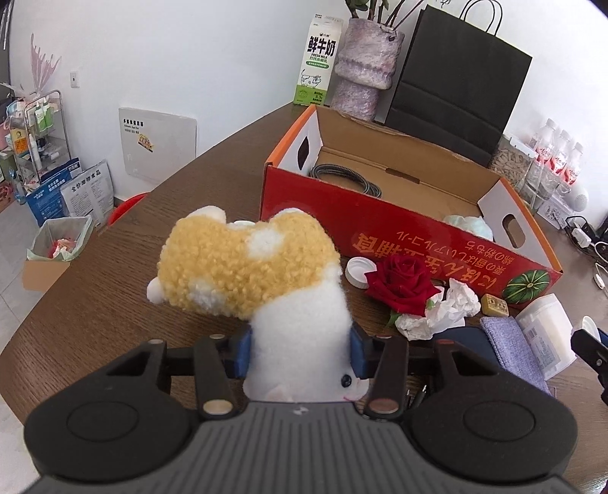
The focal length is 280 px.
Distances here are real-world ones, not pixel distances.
What's the as-the-crow-flies distance from the spot at pixel (x=144, y=377) to the spot at pixel (x=271, y=68)?
Answer: 0.799 meters.
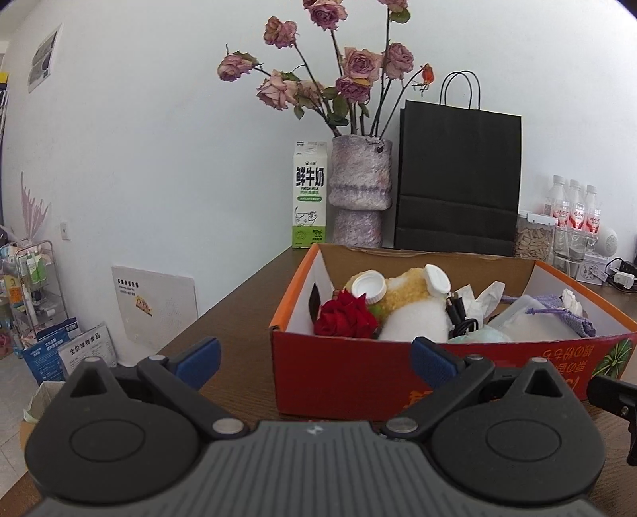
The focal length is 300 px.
What's the as-the-crow-flies distance from the spot at pixel (x=203, y=80) to the spot at pixel (x=383, y=161)?
Answer: 0.566 meters.
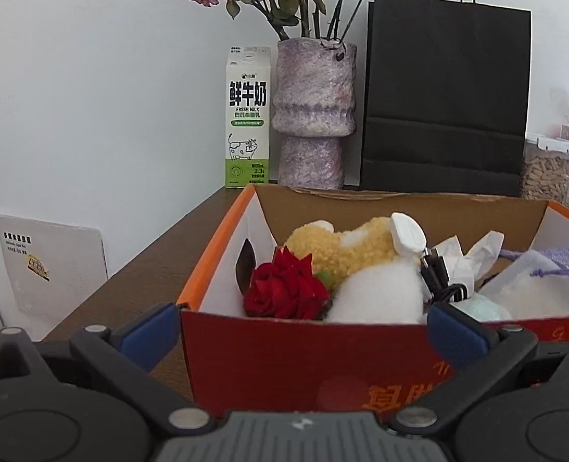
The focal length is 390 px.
What's the as-the-crow-flies distance from the spot at pixel (x=7, y=142) to the spot at pixel (x=373, y=165)?
Answer: 0.921 meters.
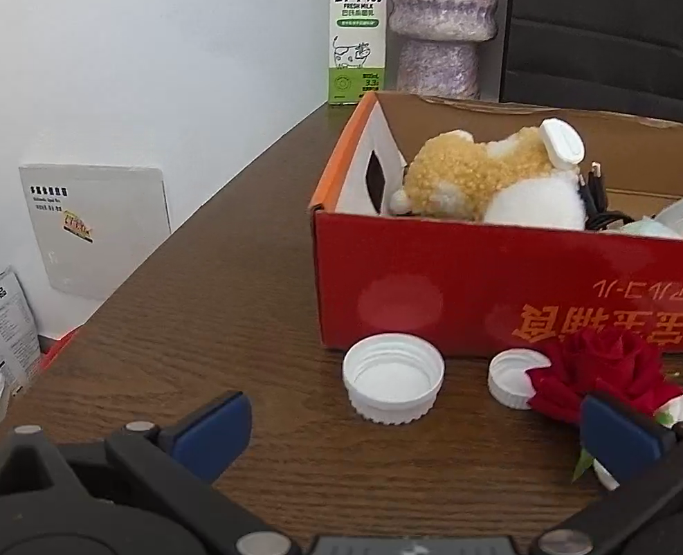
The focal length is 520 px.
What's the as-the-crow-flies distance from the spot at pixel (x=296, y=440) to the spot at pixel (x=470, y=288)?
Answer: 0.093 meters.
